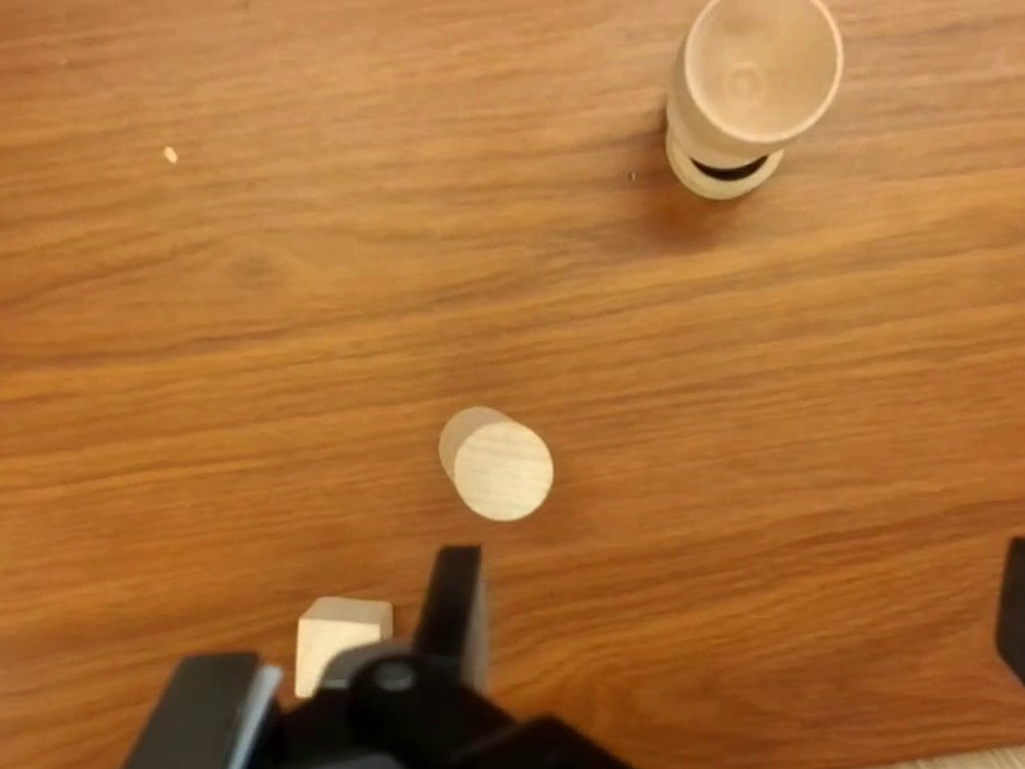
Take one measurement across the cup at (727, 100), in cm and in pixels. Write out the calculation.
Real size ≈ 5.1 cm
Edge pixels: (666, 100), (833, 100)
Size in the image = 833 − 666 = 167 px
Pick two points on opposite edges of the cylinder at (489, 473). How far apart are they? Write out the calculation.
Real size ≈ 3.1 cm
Edge pixels: (471, 510), (516, 420)
Size in the image = √((516 − 471)² + (510 − 420)²) = 101 px
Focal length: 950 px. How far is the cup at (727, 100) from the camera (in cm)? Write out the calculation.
Distance = focal length × real size / size in the image = 950 × 5.1 / 167 = 29.0 cm
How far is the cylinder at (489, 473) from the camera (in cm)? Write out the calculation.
Distance = focal length × real size / size in the image = 950 × 3.1 / 101 = 29.2 cm
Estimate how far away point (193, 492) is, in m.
0.349
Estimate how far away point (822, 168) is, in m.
0.344
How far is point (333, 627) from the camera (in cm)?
32.9
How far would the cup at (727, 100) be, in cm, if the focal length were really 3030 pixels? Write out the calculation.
Distance = focal length × real size / size in the image = 3030 × 5.1 / 167 = 92.5 cm
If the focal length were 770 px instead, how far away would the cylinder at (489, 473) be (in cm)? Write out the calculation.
Distance = focal length × real size / size in the image = 770 × 3.1 / 101 = 23.6 cm
